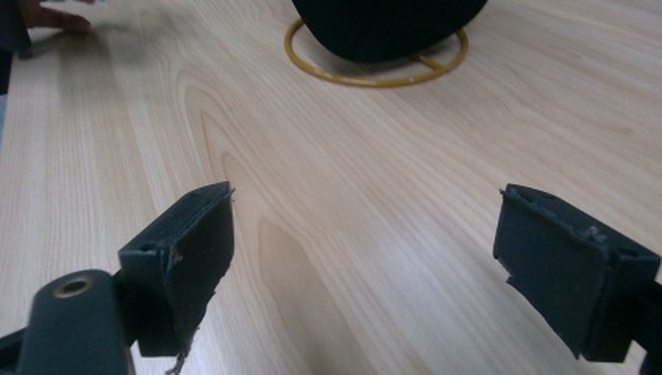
> Report the depth value at the spot at pixel <166, 319>.
about 6.6 cm
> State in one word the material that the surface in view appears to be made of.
Wood
> In this picture, how far from the camera is the point @ <386, 24>?
about 24.1 cm
> For the log: distance between the spot at pixel <97, 28> and the point @ <386, 24>?
about 28.4 cm
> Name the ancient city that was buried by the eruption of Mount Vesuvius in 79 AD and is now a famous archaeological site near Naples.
The city was Pompeii.
> Tell me the distance between the spot at pixel <651, 107> and the spot at pixel <166, 319>.
about 30.4 cm
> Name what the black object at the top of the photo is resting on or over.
A yellow ring-shaped stand
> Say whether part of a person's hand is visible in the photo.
Yes, at the top left
